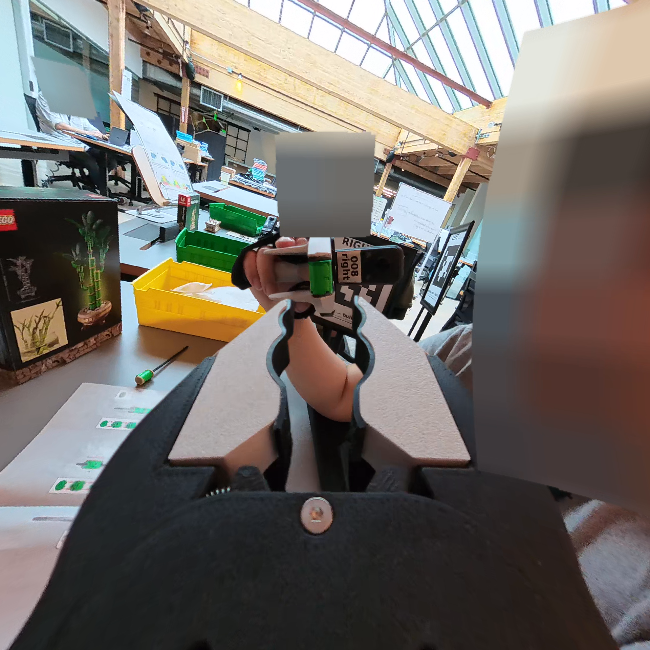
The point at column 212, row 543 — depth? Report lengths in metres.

0.047 meters

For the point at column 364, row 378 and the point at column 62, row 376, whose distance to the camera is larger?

The point at column 62, row 376

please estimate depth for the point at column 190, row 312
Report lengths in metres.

0.605 meters

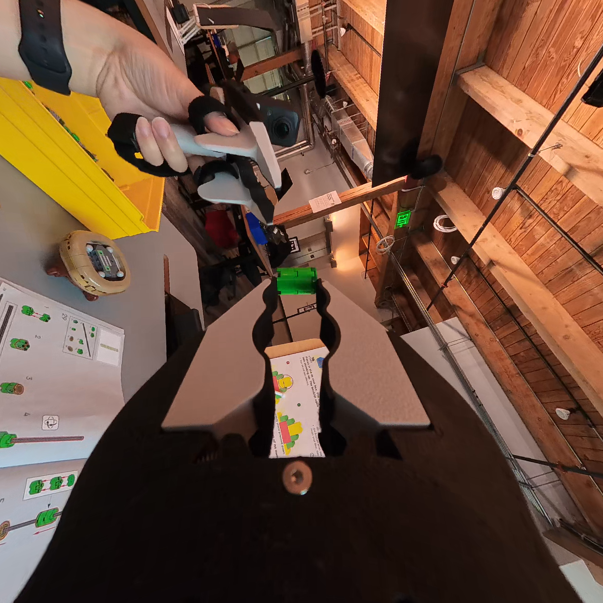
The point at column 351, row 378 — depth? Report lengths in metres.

0.076 meters

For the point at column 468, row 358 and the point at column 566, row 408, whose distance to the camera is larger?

The point at column 468, row 358

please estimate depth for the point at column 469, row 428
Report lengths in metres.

0.063 meters

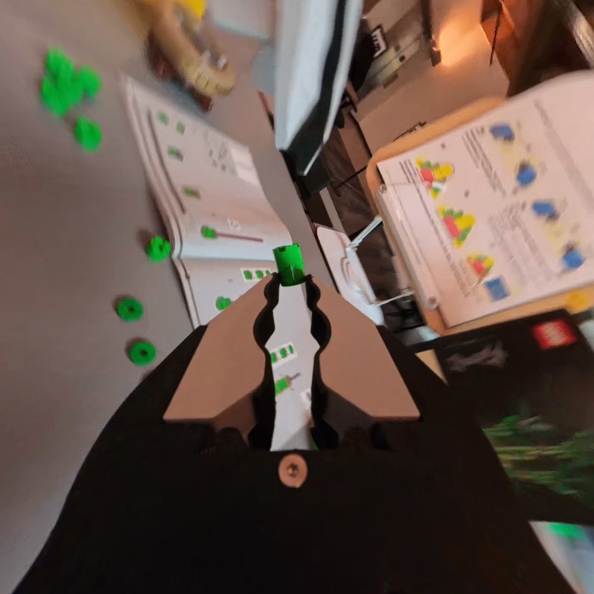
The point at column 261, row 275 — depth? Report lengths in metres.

0.298 meters

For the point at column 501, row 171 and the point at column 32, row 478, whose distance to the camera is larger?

The point at column 501, row 171

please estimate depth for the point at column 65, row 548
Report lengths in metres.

0.044 meters

